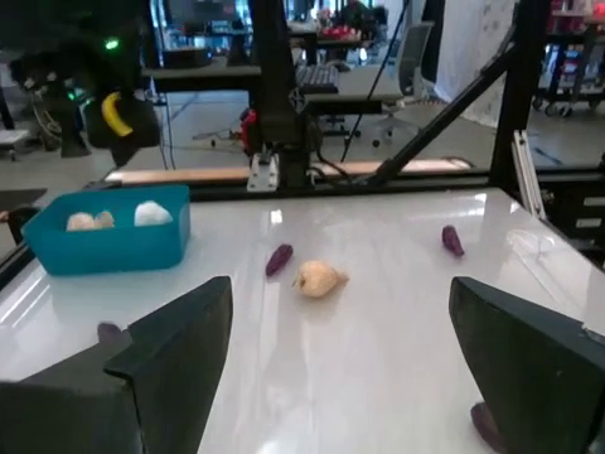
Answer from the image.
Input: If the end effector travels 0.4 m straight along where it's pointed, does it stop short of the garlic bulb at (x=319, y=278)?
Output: no
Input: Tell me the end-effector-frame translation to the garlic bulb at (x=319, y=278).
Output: right by 0.002 m, down by 0.144 m, forward by 0.305 m
